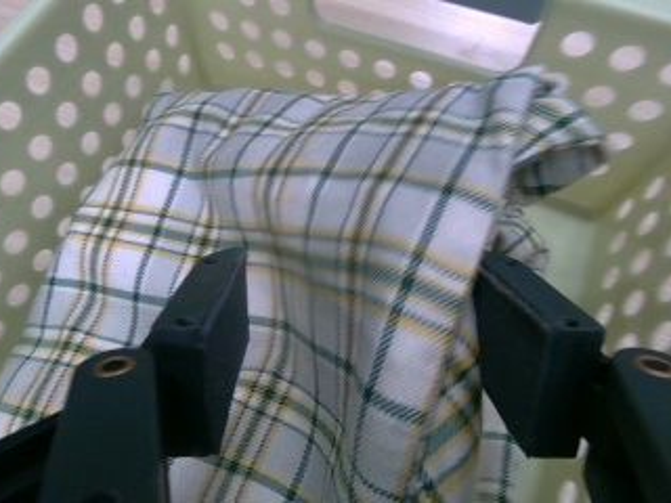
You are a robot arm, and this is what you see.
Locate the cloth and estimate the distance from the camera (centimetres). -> column 340, row 179, 10.5 centimeters
